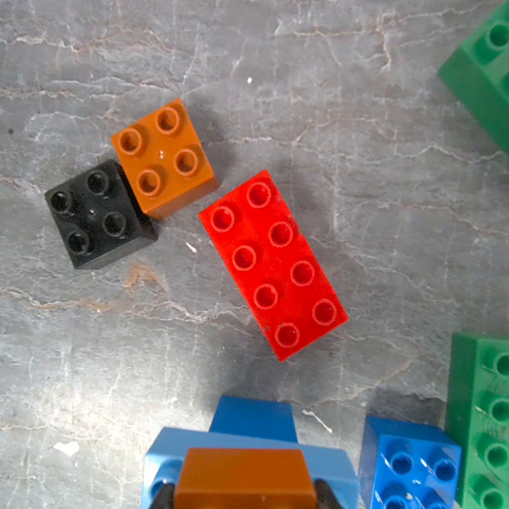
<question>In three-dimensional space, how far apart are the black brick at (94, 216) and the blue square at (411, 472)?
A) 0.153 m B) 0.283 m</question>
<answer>A)</answer>
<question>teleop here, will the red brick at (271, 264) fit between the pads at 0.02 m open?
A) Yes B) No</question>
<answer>B)</answer>
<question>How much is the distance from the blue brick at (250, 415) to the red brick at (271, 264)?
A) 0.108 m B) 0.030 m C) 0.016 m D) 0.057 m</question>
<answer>D)</answer>
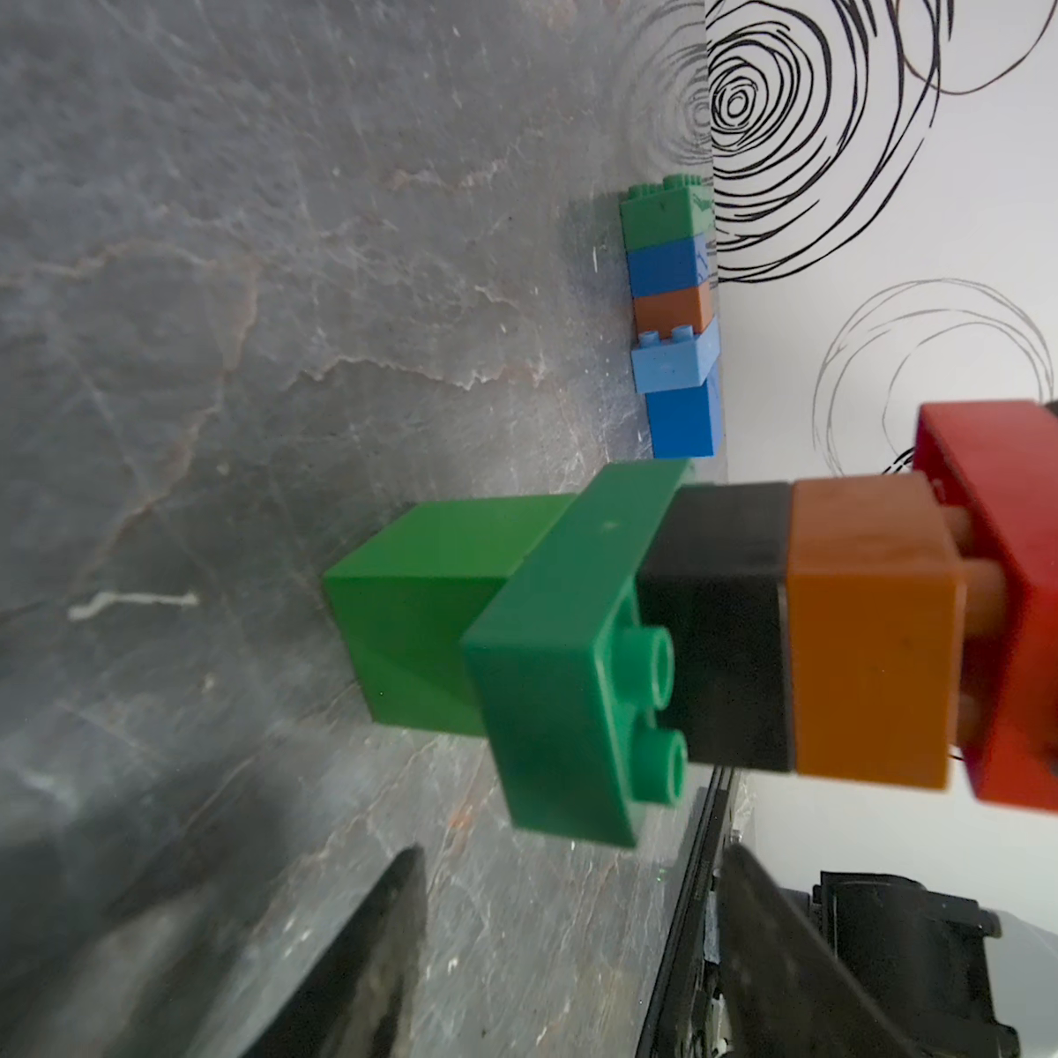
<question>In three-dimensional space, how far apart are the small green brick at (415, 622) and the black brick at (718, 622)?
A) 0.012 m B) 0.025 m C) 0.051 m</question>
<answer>C)</answer>
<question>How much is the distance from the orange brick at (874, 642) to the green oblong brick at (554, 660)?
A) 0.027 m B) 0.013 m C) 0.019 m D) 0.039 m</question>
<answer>D)</answer>
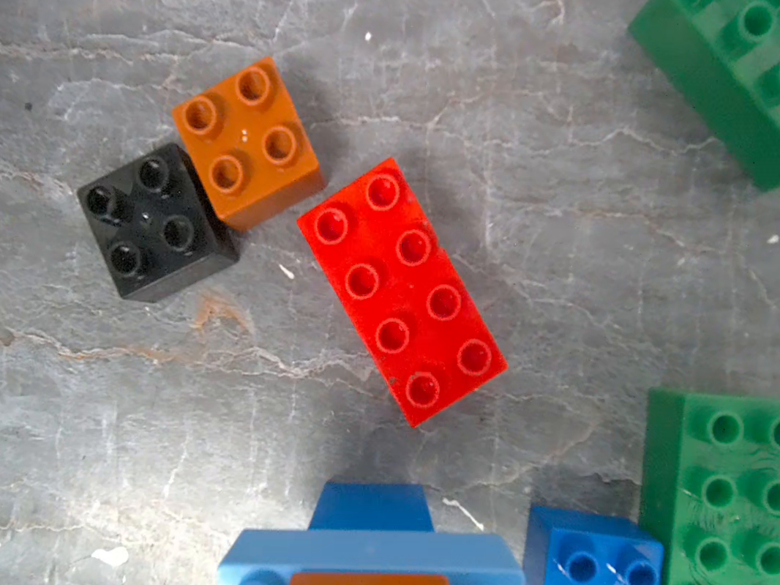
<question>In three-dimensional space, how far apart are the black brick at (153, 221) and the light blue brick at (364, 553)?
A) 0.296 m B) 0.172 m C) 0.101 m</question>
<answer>C)</answer>
